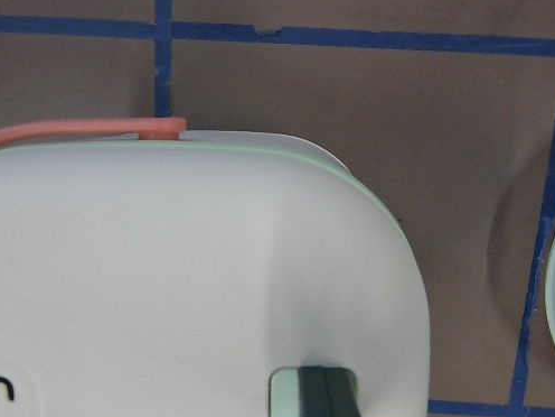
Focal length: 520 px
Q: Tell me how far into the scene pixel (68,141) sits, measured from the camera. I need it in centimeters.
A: around 17.7 centimeters
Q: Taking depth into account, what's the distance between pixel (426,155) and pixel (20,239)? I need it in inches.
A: around 9.4 inches
